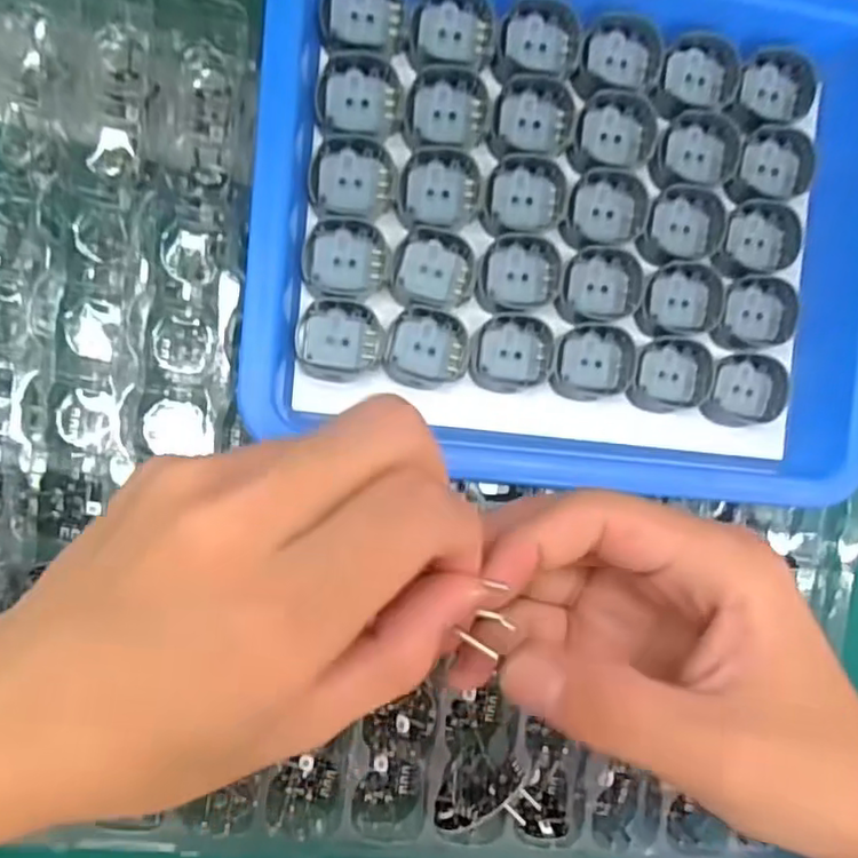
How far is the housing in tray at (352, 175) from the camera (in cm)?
23.5
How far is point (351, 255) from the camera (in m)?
0.234
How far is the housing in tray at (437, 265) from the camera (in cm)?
24.0
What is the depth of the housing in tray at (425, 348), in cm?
24.3
